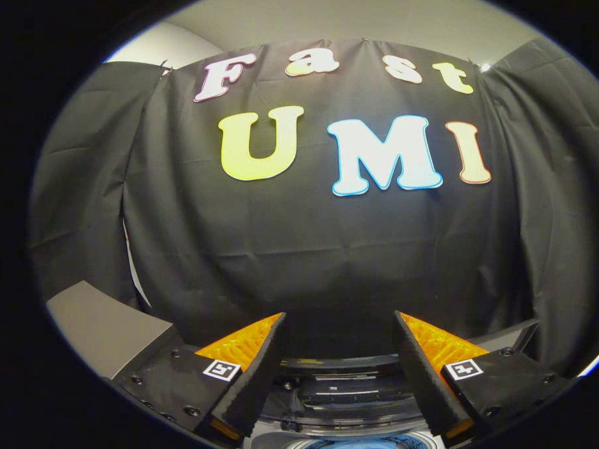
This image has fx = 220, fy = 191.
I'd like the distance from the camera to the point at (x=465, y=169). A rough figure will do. 58 cm
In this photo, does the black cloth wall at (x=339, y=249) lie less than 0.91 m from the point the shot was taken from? yes
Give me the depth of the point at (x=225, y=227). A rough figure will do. 73 cm
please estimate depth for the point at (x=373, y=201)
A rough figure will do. 63 cm
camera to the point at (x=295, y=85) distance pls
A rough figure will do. 69 cm
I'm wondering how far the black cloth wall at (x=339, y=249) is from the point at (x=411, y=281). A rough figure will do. 28 cm
